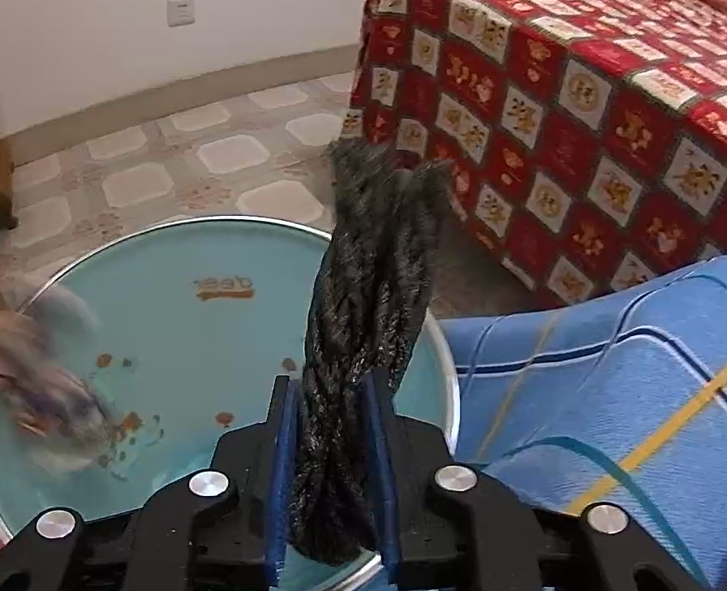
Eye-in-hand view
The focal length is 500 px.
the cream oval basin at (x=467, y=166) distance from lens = Can't see any cream oval basin.
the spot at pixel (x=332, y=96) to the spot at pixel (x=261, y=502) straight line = 1769 millimetres.
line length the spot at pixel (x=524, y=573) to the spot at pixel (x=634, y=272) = 719 millimetres.
